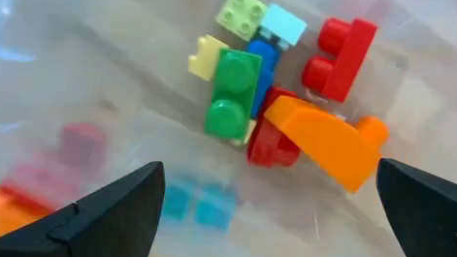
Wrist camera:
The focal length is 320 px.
- In the image seen by the wrist camera, must the arm shift upward or downward to aim at the tub near column 260, row 193? Reply in plain English.
- The gripper, to aim squarely at the tub near column 260, row 193, must move in the image down.
- Forward distance along the gripper's axis, fingertips to the tub near column 260, row 193? No need to be exact. Reply in plain English.
- Depth-wise, along the approach, the tub near column 260, row 193 lies in front of the fingers by 153 mm.
